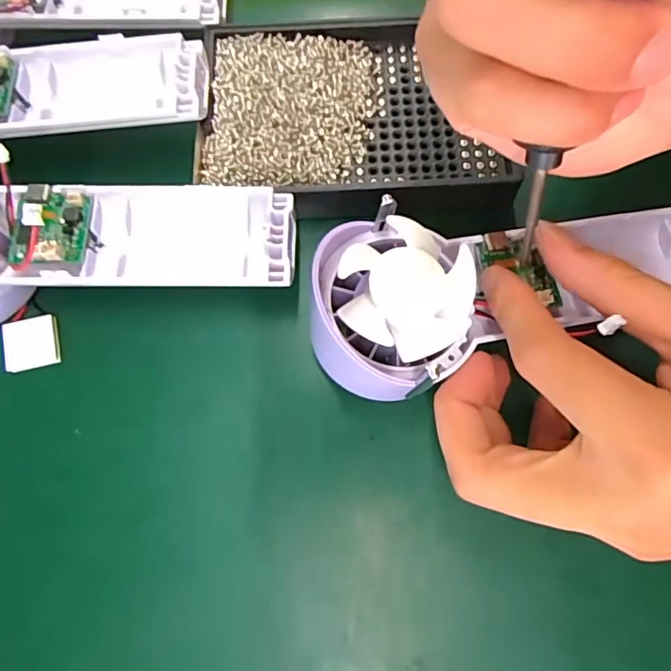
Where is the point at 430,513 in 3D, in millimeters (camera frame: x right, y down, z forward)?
(38, 72, 204)

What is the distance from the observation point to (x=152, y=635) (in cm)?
54.6

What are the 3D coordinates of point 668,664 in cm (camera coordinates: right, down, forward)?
(12.5, 12.3, 18.7)

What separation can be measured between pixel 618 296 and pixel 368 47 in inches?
6.51

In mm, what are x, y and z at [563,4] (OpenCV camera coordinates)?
(45, -65, 97)

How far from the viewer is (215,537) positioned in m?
0.643

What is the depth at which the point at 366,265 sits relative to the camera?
171mm

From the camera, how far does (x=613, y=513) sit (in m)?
0.139

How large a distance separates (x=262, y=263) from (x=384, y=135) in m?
0.085

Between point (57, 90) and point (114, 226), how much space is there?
0.231 feet

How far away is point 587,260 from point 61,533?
1.857 ft

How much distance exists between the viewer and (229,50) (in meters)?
0.233

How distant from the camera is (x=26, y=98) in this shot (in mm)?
225

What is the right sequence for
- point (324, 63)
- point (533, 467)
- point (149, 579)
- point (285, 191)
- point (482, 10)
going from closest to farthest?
point (482, 10), point (533, 467), point (285, 191), point (324, 63), point (149, 579)

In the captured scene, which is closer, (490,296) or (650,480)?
(650,480)

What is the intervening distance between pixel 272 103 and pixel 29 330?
143mm

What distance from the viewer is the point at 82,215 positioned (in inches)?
8.08

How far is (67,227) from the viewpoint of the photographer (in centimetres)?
20.3

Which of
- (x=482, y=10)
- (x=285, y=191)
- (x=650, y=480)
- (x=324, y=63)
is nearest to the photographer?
(x=482, y=10)

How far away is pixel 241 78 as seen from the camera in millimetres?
226

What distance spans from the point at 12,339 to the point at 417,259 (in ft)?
0.568

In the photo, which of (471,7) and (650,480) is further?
(650,480)
